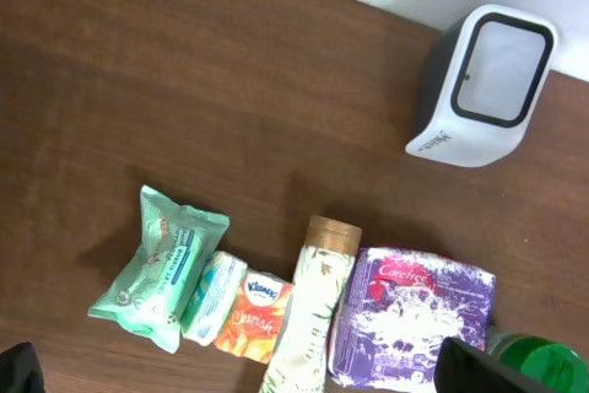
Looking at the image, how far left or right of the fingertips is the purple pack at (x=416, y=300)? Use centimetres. Right: 14.7 centimetres
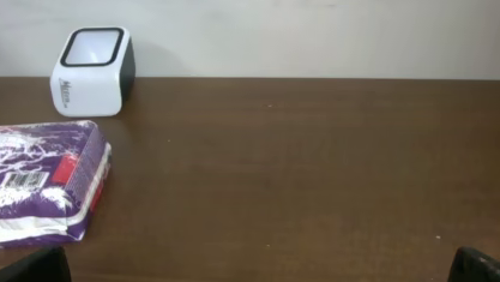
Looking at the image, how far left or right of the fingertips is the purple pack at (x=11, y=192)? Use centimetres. Left: 19.2 centimetres
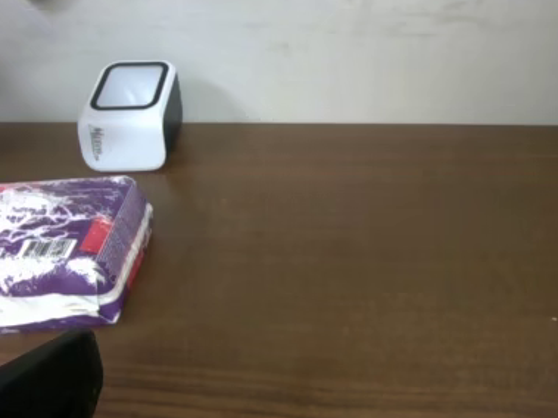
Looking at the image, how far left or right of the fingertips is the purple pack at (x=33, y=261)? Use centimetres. Left: 19.1 centimetres
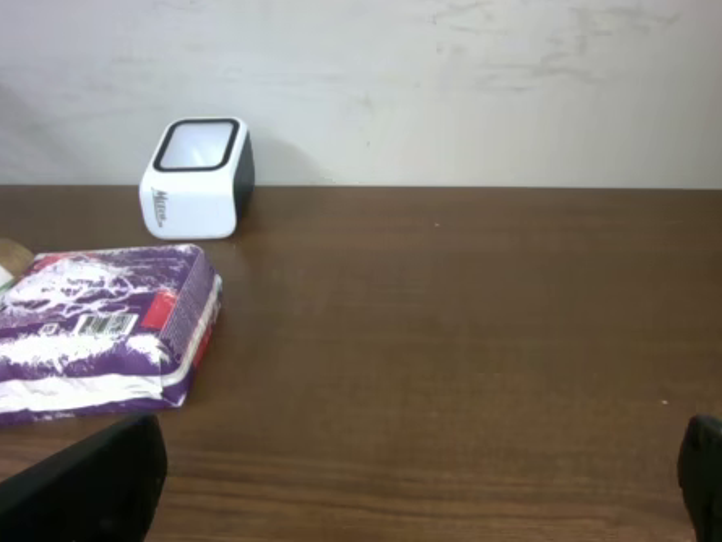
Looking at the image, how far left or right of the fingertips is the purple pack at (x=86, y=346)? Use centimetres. Left: 19.1 centimetres
